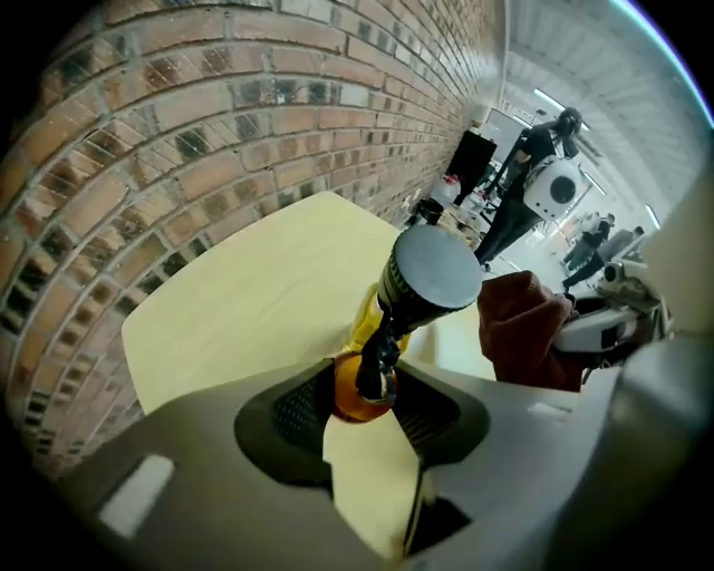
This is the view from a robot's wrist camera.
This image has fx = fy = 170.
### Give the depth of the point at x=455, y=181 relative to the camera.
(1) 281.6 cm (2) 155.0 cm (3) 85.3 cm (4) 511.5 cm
(2)

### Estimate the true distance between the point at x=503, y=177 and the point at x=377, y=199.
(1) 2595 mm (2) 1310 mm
(1)

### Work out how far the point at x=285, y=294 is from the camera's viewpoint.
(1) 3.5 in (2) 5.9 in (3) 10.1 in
(3)

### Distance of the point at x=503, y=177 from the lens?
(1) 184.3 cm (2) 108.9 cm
(1)

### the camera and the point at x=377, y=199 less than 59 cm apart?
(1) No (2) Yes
(1)

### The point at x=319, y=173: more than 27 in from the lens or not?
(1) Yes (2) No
(2)

